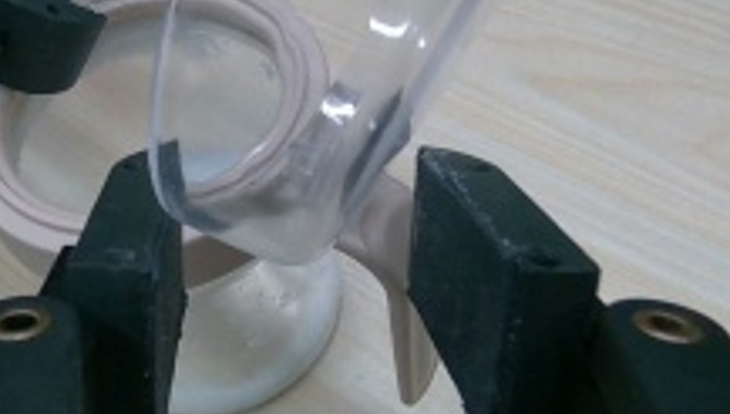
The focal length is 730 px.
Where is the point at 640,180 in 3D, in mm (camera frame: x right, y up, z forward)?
(85, 9, 248)

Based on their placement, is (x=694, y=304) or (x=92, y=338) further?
(x=694, y=304)

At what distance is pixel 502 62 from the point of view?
0.278 meters

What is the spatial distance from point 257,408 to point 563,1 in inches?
7.66

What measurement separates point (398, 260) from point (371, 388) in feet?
0.358

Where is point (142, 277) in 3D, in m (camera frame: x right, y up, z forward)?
(-0.022, -0.007, 0.069)

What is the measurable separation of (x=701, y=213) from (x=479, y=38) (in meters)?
0.097

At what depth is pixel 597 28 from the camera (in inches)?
11.28

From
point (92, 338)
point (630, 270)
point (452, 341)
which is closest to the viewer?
point (92, 338)

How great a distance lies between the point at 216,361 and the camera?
213mm

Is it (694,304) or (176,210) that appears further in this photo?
(694,304)

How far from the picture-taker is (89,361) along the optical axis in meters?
0.067

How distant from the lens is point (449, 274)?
0.092 m

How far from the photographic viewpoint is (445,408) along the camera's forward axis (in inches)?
8.14

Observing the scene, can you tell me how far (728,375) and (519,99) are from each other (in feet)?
0.678

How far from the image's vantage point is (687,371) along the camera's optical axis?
0.068 m

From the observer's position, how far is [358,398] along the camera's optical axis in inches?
8.17
